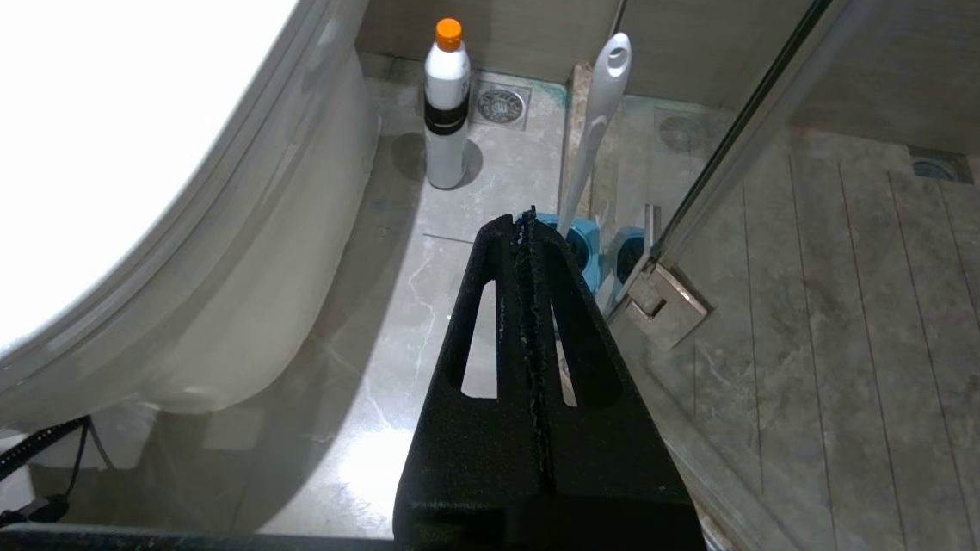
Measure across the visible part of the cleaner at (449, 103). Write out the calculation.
Physical span ~ 5.6 cm
Edges: (423, 103), (468, 103)
Apparent span = 468 - 423 = 45 px
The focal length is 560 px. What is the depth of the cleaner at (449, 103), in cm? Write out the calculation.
Depth = focal length * physical span / apparent span = 560 * 5.6 / 45 = 69.7 cm
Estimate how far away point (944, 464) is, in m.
0.631
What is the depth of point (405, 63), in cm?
93.7
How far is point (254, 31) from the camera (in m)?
0.387
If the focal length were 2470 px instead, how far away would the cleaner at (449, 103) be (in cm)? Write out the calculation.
Depth = focal length * physical span / apparent span = 2470 * 5.6 / 45 = 307.4 cm
